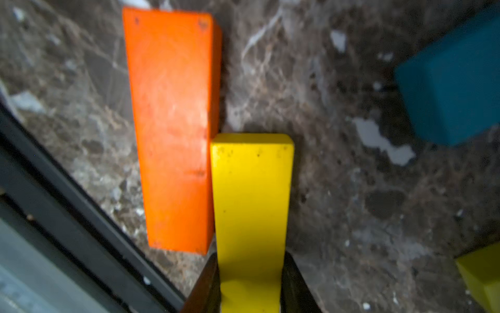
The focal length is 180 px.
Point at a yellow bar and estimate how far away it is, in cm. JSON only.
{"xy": [252, 159], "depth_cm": 6.5}
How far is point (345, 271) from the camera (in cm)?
9.8
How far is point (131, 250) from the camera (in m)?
0.103
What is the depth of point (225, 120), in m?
0.076
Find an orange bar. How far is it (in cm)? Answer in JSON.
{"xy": [172, 41], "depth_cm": 5.6}
